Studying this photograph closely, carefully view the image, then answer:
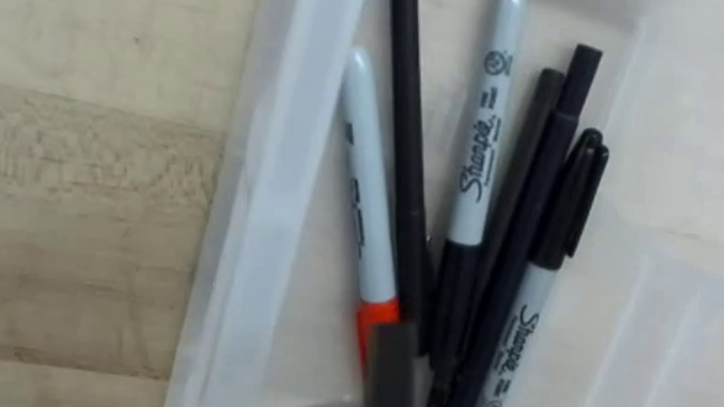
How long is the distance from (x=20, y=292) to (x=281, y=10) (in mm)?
124

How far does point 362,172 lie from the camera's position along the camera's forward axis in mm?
292

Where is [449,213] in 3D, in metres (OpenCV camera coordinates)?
(0.031, 0.004, 0.316)

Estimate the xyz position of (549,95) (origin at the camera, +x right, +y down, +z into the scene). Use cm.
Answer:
(6.3, -3.6, 30.1)

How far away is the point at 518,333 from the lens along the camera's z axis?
0.322 m

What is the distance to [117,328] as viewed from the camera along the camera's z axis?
1.025 ft

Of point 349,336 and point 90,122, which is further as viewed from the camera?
point 349,336

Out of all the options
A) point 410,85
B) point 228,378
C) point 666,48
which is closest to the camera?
point 228,378

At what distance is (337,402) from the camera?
33.4 cm

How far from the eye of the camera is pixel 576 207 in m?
0.310

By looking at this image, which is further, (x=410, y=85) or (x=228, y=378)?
(x=410, y=85)

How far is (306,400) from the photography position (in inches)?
13.07

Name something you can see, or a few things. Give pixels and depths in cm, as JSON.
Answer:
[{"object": "box", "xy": [278, 167], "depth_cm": 17.9}]

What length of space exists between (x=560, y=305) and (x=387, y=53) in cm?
11.9

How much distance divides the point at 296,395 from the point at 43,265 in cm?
9.7

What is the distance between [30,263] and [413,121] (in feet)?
0.431

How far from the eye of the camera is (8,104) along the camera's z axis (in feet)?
0.928

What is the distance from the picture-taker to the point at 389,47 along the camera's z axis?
28.9cm
